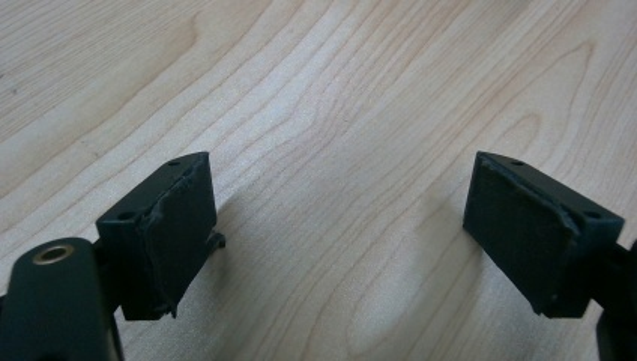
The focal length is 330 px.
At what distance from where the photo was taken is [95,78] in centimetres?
12.3

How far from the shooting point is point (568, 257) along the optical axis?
5.5cm

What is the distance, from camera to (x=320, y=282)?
0.305ft

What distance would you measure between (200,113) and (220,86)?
0.01 meters

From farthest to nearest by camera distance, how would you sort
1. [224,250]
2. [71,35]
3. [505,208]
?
1. [71,35]
2. [224,250]
3. [505,208]

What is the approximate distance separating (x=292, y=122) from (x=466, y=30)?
0.09 metres

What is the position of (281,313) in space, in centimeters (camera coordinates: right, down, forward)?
(-1.0, 3.6, 8.9)

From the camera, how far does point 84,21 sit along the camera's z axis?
0.14 metres

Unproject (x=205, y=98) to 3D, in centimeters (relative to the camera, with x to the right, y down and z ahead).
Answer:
(-4.2, -3.0, 12.0)

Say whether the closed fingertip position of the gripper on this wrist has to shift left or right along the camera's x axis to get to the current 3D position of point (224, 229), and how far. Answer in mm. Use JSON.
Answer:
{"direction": "left", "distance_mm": 38}

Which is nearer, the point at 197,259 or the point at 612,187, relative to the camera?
the point at 197,259

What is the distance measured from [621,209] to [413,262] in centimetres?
7.0

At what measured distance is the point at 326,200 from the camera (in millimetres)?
103

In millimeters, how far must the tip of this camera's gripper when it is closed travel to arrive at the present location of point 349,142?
15

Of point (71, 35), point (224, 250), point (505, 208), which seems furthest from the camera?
point (71, 35)

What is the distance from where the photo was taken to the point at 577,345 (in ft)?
0.28

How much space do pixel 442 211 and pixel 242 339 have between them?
6.9cm

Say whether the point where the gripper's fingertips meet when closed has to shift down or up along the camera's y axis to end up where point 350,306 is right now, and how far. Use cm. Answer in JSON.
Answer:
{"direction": "down", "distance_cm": 3.3}

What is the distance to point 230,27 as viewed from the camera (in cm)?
13.5

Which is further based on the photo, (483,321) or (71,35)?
(71,35)

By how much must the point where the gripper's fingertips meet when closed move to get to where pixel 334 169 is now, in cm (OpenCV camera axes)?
(-0.5, -0.6, -0.3)

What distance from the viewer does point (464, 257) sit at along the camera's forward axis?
3.79 inches

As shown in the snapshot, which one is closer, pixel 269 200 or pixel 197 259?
pixel 197 259

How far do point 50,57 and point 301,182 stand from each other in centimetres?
11.3

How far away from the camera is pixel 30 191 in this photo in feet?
0.34

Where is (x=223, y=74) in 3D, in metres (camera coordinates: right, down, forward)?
(-0.037, -0.041, 0.125)

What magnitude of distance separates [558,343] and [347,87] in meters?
0.10
